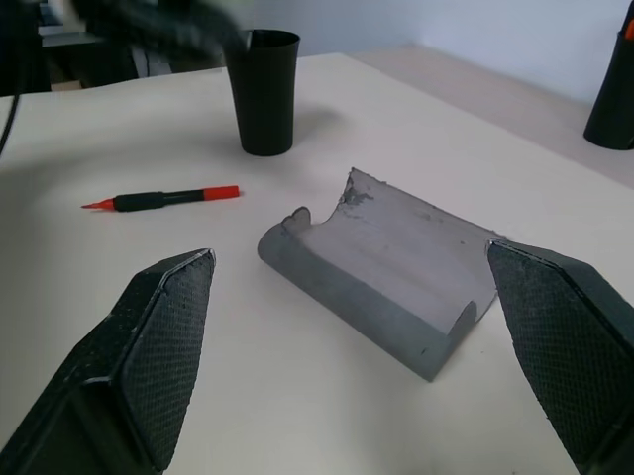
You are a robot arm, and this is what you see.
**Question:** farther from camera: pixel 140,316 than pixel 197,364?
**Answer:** no

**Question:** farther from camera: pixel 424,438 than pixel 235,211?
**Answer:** no

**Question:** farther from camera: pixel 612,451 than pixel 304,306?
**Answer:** no

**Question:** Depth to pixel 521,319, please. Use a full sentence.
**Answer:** From the look of it, pixel 521,319 is 8.4 cm from the camera.

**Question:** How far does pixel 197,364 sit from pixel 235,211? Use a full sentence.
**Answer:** The actual distance between pixel 235,211 and pixel 197,364 is close to 27.9 cm.

